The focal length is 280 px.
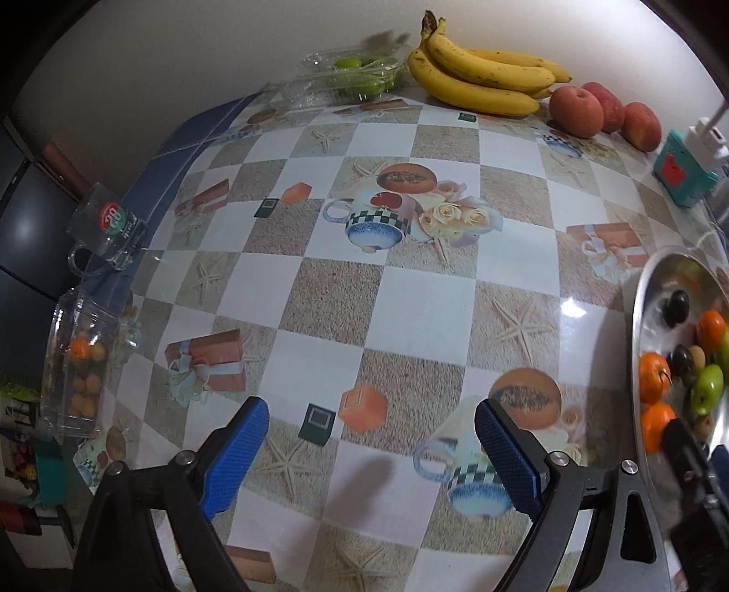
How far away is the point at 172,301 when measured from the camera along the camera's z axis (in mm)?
232

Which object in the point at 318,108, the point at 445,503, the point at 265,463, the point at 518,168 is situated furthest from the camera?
the point at 318,108

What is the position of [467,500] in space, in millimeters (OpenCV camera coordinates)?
(60, 110, 138)

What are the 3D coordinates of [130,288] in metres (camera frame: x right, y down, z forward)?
(-0.304, -0.041, 0.258)

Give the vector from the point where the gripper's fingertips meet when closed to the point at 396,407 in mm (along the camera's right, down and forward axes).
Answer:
(17, 19, 36)

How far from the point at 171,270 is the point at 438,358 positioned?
282mm

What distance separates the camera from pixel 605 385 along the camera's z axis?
0.466ft

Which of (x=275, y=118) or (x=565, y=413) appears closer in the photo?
(x=565, y=413)

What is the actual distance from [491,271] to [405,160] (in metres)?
0.14

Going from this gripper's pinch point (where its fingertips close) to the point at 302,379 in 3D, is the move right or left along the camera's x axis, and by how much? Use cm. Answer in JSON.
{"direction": "left", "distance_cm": 4.5}

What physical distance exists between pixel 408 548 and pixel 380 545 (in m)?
0.02

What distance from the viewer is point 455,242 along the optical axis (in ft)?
0.65

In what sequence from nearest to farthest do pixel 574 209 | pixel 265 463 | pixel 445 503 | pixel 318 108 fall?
pixel 445 503 → pixel 265 463 → pixel 574 209 → pixel 318 108

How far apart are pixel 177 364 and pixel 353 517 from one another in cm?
19.3

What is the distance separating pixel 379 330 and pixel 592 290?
0.557ft

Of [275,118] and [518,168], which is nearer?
[518,168]

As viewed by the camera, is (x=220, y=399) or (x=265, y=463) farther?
(x=220, y=399)

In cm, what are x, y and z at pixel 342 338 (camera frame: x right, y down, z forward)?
(-1.8, 1.2, 18.8)

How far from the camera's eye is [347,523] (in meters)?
0.14

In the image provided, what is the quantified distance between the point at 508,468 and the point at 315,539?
5.67 inches

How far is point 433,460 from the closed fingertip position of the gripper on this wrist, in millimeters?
66

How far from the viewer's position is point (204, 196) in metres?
0.28

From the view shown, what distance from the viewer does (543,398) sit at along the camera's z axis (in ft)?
0.49

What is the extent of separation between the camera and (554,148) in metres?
0.21

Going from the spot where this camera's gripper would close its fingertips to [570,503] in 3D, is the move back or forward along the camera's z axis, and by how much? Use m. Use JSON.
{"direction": "back", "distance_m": 0.084}

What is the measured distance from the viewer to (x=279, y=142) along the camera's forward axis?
278mm

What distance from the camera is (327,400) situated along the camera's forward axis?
0.17m
